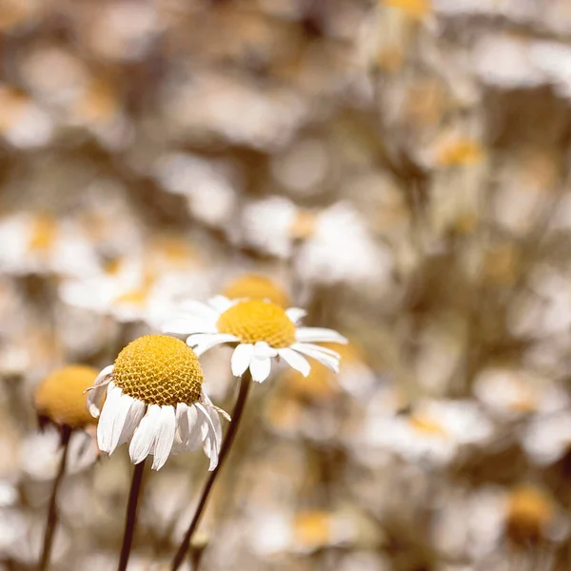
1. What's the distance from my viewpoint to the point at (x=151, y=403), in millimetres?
134 mm.
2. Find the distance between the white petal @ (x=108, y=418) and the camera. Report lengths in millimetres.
132 mm.
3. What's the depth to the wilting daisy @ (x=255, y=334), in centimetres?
16 cm.
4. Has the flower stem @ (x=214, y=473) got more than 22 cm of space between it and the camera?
No.
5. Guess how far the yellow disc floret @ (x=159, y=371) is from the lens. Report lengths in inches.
5 in.
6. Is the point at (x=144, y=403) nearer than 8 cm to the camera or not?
No.
